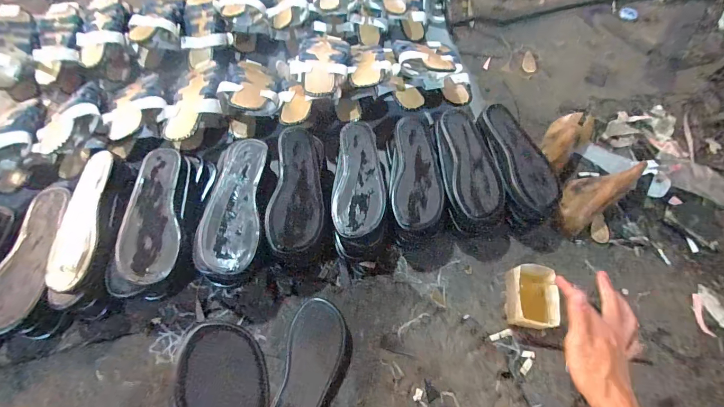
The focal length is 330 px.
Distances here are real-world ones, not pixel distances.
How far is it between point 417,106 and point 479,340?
463 mm

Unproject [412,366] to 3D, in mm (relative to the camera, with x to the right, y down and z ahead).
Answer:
(82, 265, 543)

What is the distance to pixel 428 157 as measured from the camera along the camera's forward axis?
0.620 meters

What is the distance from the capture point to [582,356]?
1.331ft

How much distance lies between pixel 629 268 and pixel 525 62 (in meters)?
0.551

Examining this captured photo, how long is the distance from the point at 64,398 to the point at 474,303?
27.19 inches

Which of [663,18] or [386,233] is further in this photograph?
[663,18]

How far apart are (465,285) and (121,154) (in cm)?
71.0

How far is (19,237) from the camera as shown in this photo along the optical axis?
1.819 feet

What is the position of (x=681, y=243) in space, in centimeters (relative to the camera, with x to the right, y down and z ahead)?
(64.0, 8.1, 66.8)

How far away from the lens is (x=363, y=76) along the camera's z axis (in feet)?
2.152

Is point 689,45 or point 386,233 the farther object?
point 689,45

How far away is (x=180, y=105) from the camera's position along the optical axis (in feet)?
2.096

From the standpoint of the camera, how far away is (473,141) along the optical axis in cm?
63.4

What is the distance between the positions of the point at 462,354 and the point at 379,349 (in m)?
0.137

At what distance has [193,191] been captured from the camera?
58.5 cm

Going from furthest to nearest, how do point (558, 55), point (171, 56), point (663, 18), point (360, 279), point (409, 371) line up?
point (663, 18), point (558, 55), point (171, 56), point (360, 279), point (409, 371)

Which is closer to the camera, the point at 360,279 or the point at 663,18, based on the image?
the point at 360,279

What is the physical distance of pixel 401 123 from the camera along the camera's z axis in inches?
25.84

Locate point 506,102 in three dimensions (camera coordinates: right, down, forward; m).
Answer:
(0.360, -0.253, 0.831)

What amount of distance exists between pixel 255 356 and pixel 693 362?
0.711 meters

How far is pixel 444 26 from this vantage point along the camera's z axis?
2.953 ft

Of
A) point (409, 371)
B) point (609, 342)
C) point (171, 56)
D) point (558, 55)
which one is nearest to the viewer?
point (609, 342)
